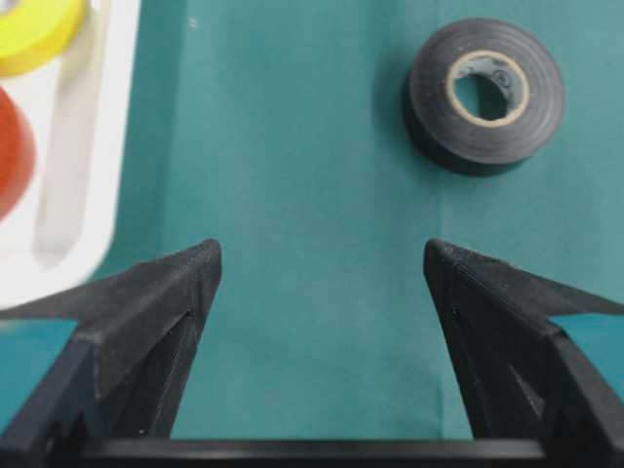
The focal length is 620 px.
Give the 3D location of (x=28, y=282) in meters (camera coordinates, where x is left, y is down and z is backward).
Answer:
(0.095, 0.018, -0.216)

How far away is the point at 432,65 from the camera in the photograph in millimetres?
276

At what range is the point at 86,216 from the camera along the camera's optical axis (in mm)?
224

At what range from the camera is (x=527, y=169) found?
286mm

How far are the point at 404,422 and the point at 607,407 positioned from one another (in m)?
0.184

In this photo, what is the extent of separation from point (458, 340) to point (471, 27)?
0.188 m

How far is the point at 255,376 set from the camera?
0.253 meters

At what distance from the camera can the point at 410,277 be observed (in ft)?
0.883

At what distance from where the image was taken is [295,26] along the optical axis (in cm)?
29.5

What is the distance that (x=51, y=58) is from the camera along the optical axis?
278 millimetres

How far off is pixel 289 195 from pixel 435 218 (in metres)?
0.066

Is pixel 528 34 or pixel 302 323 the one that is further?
pixel 528 34

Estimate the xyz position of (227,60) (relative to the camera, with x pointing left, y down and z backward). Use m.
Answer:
(0.034, -0.078, -0.287)

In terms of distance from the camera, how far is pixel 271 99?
28.4 cm

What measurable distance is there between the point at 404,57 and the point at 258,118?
0.251 feet

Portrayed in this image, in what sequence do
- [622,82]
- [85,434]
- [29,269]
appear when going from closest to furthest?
[85,434], [29,269], [622,82]

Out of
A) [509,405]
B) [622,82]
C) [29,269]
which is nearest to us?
[509,405]

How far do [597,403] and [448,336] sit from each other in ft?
0.221

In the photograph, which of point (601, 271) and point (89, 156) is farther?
point (601, 271)

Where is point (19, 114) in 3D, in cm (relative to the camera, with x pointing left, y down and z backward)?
(11.9, -4.9, -26.0)

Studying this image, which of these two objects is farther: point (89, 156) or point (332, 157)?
point (332, 157)

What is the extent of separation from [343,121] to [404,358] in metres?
0.109

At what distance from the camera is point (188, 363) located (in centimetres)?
14.3
